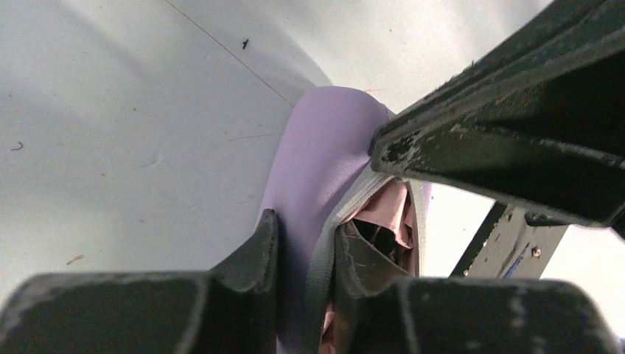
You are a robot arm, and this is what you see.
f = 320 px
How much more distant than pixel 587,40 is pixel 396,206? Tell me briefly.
About 4 cm.
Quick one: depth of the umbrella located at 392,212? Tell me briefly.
I'd say 13 cm.
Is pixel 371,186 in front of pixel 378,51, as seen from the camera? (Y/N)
Y
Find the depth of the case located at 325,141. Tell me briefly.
The camera is 14 cm from the case located at 325,141.
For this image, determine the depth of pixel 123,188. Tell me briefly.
Its depth is about 15 cm.
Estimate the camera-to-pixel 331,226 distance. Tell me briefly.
It's about 12 cm away.
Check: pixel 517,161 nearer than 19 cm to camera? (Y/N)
Y
